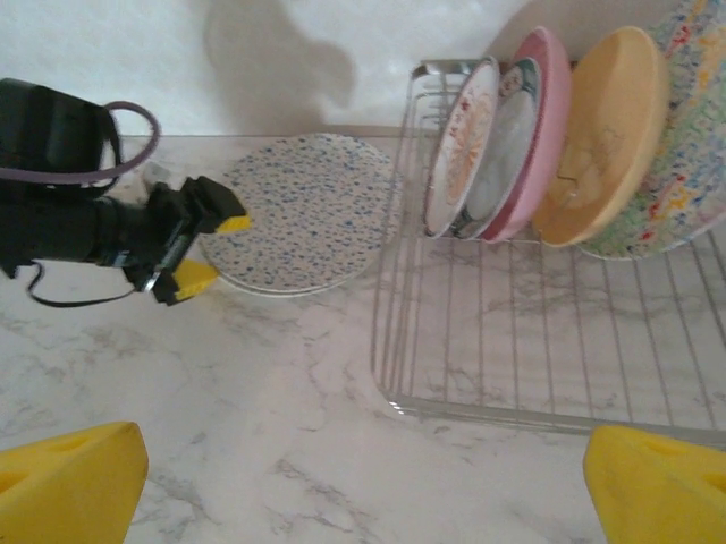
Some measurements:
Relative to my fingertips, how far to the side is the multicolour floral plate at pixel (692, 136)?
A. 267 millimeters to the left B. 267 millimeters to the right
B. 267 millimeters to the right

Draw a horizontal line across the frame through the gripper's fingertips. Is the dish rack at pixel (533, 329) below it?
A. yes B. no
B. no

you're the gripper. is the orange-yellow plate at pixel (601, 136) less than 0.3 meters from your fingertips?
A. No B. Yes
A. No

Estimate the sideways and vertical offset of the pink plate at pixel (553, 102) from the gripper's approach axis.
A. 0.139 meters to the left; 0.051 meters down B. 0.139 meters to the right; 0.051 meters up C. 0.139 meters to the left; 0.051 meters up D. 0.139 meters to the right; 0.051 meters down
B. 0.139 meters to the right; 0.051 meters up

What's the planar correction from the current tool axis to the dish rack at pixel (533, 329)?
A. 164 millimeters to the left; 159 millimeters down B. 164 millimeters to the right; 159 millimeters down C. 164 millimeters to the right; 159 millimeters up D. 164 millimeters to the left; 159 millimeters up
B. 164 millimeters to the right; 159 millimeters down

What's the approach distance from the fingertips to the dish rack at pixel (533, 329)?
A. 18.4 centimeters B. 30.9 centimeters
B. 30.9 centimeters

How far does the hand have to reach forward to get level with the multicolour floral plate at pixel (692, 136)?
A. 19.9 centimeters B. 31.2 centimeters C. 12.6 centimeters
B. 31.2 centimeters

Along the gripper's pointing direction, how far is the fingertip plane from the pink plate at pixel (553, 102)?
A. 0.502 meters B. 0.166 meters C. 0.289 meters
C. 0.289 meters

